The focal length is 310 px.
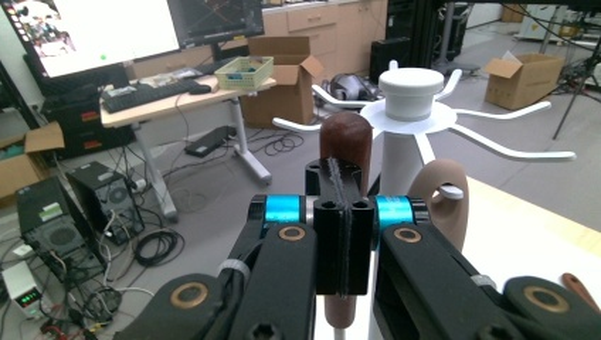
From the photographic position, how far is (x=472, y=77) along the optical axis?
3256 mm

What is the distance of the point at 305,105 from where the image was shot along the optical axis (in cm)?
239.8

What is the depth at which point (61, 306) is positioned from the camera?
49.19 inches

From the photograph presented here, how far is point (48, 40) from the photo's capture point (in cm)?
122.6

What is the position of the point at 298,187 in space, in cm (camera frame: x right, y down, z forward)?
(-1.4, 10.9, 184.6)

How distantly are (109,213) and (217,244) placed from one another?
20.30 inches

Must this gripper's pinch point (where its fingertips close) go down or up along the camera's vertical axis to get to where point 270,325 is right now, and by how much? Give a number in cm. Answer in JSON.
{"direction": "down", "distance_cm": 1.7}

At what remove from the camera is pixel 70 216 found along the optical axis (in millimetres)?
1228

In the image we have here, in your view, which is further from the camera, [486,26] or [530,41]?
[486,26]

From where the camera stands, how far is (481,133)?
224.4cm

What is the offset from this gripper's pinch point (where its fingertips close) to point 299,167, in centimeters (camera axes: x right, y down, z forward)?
(-1.6, -1.8, 190.5)

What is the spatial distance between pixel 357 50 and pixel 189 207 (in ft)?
7.942

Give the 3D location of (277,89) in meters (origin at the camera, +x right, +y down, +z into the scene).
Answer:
(-0.177, -0.597, 2.309)

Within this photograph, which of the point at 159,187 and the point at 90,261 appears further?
the point at 159,187

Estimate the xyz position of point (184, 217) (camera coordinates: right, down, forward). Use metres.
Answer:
(-0.634, 0.263, 1.683)

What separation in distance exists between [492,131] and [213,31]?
2.035 metres

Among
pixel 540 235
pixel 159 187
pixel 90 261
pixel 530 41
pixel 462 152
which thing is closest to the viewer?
pixel 540 235

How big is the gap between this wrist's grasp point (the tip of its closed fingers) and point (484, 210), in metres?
0.689

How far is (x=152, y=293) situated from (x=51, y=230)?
18.39 inches

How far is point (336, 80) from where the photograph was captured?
2635 mm

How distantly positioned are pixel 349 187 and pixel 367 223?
0.56 inches

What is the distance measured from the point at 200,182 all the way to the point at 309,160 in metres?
0.722

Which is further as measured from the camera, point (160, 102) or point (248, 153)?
point (248, 153)

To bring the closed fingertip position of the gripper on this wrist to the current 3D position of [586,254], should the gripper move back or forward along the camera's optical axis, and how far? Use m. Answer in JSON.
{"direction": "forward", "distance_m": 0.448}

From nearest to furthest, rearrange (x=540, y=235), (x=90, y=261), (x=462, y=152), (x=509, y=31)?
(x=540, y=235)
(x=90, y=261)
(x=462, y=152)
(x=509, y=31)

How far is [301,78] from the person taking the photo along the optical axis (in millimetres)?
2222

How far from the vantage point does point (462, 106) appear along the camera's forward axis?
8.708 feet
